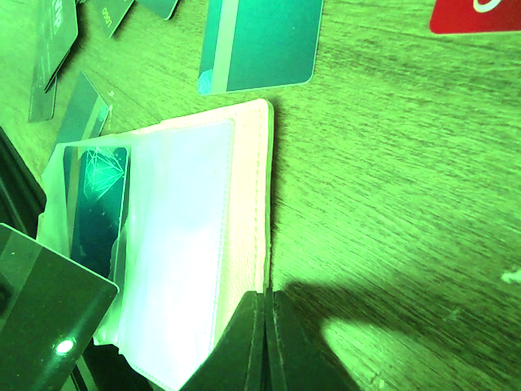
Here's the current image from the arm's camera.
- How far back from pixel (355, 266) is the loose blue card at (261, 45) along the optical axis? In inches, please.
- 1.0 in
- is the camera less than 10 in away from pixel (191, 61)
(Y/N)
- Y
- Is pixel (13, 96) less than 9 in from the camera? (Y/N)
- N
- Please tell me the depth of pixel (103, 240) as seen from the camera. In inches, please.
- 5.9 in
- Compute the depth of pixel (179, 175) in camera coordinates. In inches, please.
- 4.9 in
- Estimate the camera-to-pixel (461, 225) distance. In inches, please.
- 2.8 in
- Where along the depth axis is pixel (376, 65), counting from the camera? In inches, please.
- 3.3 in
